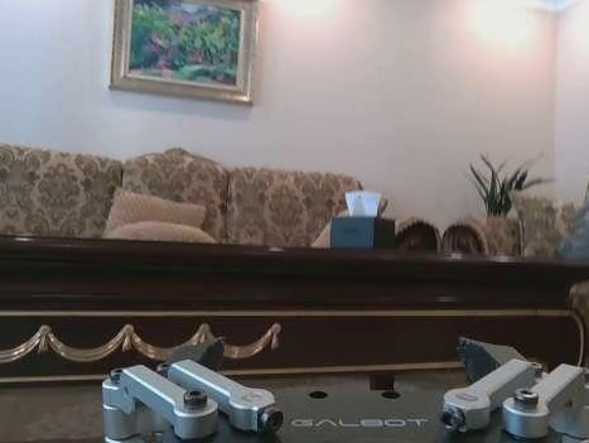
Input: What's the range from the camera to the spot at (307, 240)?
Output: 2516 millimetres
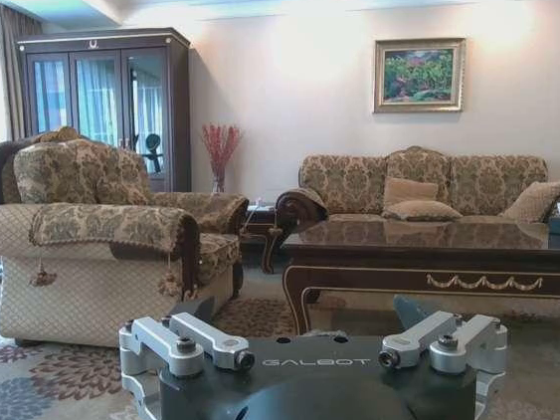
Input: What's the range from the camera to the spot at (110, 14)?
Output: 3717 millimetres
